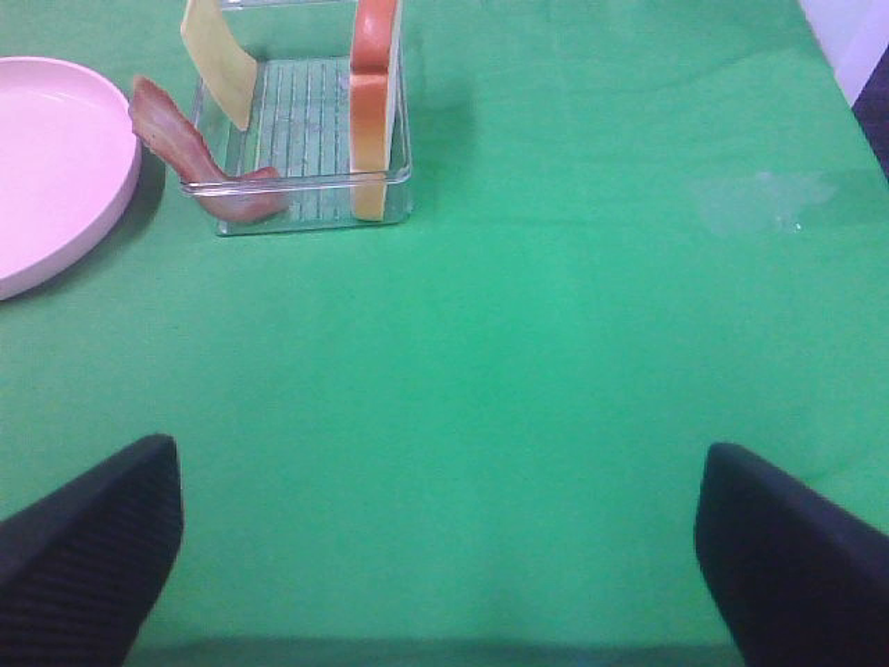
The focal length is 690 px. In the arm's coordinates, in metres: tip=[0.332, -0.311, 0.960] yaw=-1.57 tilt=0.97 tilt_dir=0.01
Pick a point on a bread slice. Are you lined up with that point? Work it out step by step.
Bread slice: pixel (381, 56)
Where the gripper would land, going straight down: below the picture
Error right in the picture ~ -0.029 m
Error up in the picture ~ 0.260 m
Picture right, in the arm's axes = (cos(yaw), sin(yaw)) = (cos(-1.57), sin(-1.57)) = (0.001, -1.000)
Picture up, in the arm's axes = (-sin(yaw), cos(yaw)) = (1.000, 0.001)
Move = error right * picture right + error up * picture up = -0.029 * (0.001, -1.000) + 0.260 * (1.000, 0.001) = (0.260, 0.029) m
Goal = tip + move = (0.332, -0.311) + (0.260, 0.029) = (0.592, -0.282) m
Distance to move = sqrt(0.260**2 + 0.029**2) = 0.262 m
Lined up (within 0.02 m)? 0.262 >= 0.02, so no
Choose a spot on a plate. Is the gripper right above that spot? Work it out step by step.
Plate: pixel (70, 156)
Where the gripper would land, going straight down: below the picture
Error right in the picture ~ -0.233 m
Error up in the picture ~ 0.291 m
Picture right, in the arm's axes = (cos(yaw), sin(yaw)) = (cos(-1.57), sin(-1.57)) = (0.001, -1.000)
Picture up, in the arm's axes = (-sin(yaw), cos(yaw)) = (1.000, 0.001)
Move = error right * picture right + error up * picture up = -0.233 * (0.001, -1.000) + 0.291 * (1.000, 0.001) = (0.291, 0.233) m
Goal = tip + move = (0.332, -0.311) + (0.291, 0.233) = (0.623, -0.078) m
Distance to move = sqrt(0.291**2 + 0.233**2) = 0.373 m
Lined up (within 0.02 m)? 0.373 >= 0.02, so no
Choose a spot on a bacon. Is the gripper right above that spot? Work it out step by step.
Bacon: pixel (164, 131)
Where the gripper would land, going straight down: below the picture
Error right in the picture ~ -0.147 m
Error up in the picture ~ 0.250 m
Picture right, in the arm's axes = (cos(yaw), sin(yaw)) = (cos(-1.57), sin(-1.57)) = (0.001, -1.000)
Picture up, in the arm's axes = (-sin(yaw), cos(yaw)) = (1.000, 0.001)
Move = error right * picture right + error up * picture up = -0.147 * (0.001, -1.000) + 0.250 * (1.000, 0.001) = (0.250, 0.147) m
Goal = tip + move = (0.332, -0.311) + (0.250, 0.147) = (0.582, -0.164) m
Distance to move = sqrt(0.250**2 + 0.147**2) = 0.290 m
Lined up (within 0.02 m)? 0.290 >= 0.02, so no
